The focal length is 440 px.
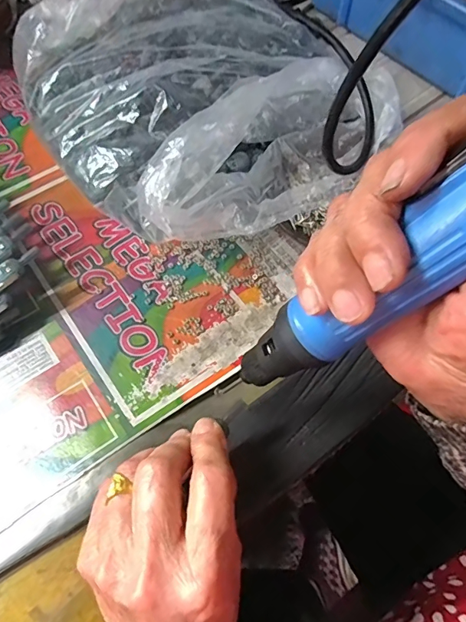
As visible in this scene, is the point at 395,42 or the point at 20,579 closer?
the point at 20,579

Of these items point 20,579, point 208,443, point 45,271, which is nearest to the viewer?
point 208,443

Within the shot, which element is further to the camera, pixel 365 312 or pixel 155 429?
pixel 155 429

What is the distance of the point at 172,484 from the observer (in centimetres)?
18.7

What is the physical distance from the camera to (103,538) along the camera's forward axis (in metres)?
0.19

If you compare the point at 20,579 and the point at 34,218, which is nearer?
the point at 20,579

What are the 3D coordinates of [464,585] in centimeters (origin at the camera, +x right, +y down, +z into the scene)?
(16.6, 19.7, 31.0)

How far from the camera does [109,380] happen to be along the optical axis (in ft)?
0.94

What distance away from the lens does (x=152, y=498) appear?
0.18 m

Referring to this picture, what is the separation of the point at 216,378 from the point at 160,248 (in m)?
0.11

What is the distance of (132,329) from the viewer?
30.4cm

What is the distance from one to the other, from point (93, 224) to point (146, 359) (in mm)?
125

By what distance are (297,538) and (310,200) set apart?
2.288ft

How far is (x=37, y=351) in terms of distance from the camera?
29.7 cm

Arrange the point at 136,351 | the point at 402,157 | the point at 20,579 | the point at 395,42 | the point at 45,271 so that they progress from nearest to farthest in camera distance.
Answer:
the point at 402,157, the point at 20,579, the point at 136,351, the point at 45,271, the point at 395,42

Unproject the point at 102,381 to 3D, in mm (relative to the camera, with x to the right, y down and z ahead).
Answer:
(-85, 46, 285)

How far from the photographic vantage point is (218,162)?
0.31m

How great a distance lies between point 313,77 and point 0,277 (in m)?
0.28

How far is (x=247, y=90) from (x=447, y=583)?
388 millimetres

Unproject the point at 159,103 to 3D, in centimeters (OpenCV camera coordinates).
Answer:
(-5.5, -15.5, 33.8)

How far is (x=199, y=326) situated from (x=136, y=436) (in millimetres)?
85

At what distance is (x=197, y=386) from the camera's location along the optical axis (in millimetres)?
281

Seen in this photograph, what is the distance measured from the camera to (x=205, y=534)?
175 millimetres
